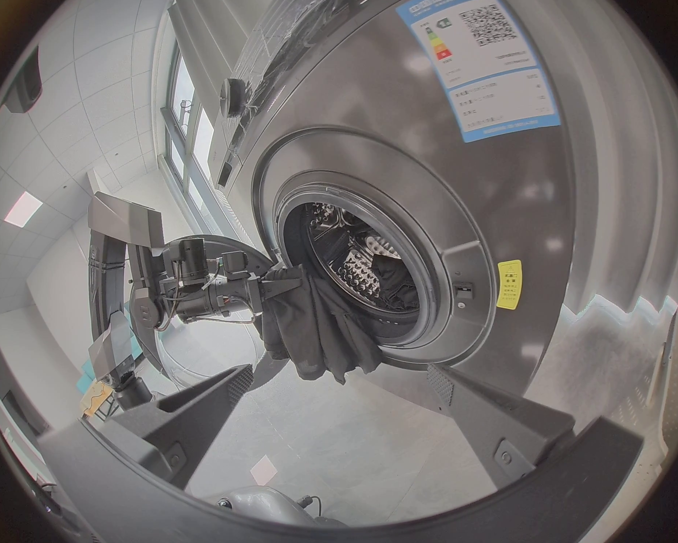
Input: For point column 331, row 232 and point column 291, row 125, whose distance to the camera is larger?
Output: point column 331, row 232
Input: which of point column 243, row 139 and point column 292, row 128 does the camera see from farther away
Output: point column 243, row 139
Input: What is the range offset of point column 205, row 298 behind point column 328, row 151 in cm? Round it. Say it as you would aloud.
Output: eight centimetres
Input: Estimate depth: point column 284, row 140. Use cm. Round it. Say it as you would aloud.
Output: nineteen centimetres
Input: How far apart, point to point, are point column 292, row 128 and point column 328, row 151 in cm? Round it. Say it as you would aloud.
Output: five centimetres
